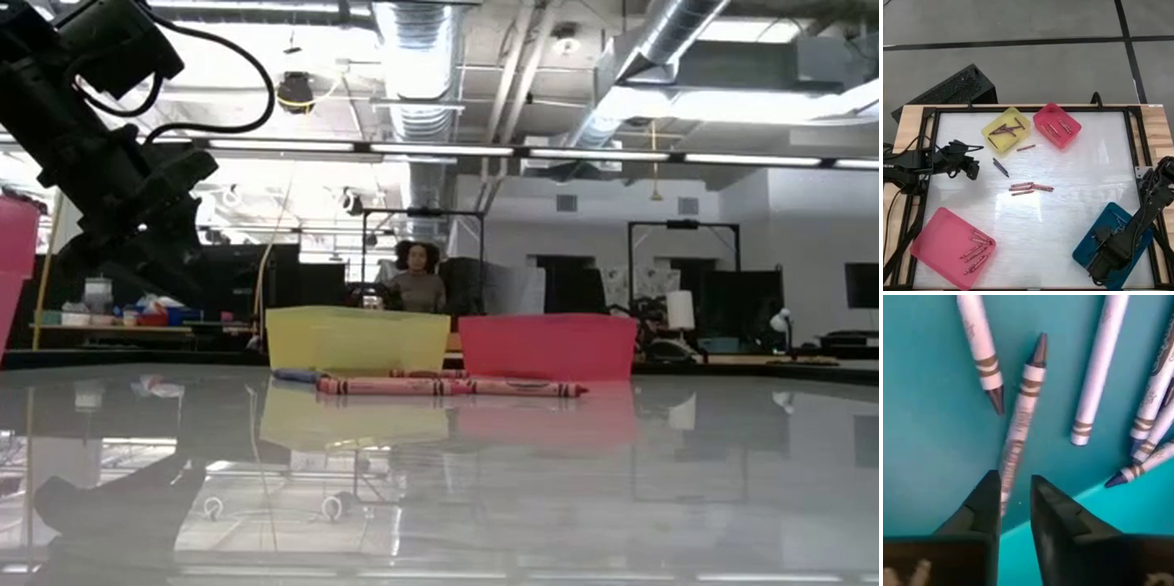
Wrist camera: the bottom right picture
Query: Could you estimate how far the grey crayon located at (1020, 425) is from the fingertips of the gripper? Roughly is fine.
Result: 1 inch
